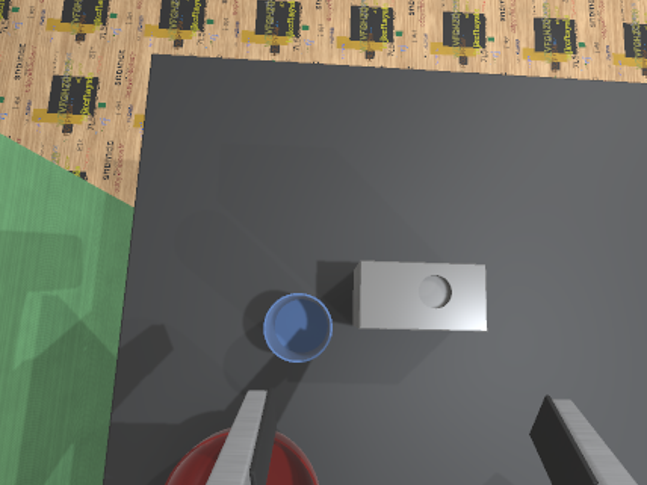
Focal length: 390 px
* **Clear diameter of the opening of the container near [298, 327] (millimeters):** 36
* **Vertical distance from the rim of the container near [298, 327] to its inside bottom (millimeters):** 28
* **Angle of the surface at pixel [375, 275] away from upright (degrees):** 90
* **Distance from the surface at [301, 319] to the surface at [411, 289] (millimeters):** 76
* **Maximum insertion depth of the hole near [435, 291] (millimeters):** 4
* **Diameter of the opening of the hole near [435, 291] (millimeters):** 18
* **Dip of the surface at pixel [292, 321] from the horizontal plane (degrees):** 0
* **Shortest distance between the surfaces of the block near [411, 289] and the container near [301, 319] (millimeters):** 13
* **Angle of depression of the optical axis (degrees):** 80
